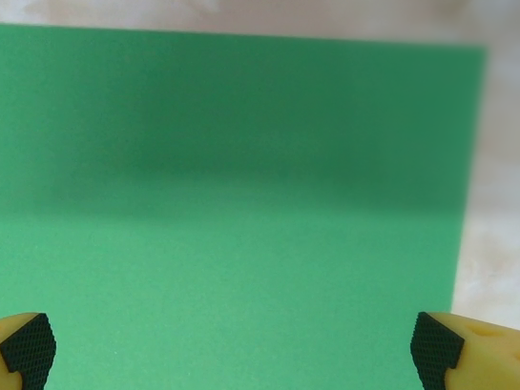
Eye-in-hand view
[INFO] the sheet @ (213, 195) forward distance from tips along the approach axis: 5.4 centimeters
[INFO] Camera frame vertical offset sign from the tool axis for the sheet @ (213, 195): Up
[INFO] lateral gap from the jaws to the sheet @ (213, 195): Left: 0.7 centimeters
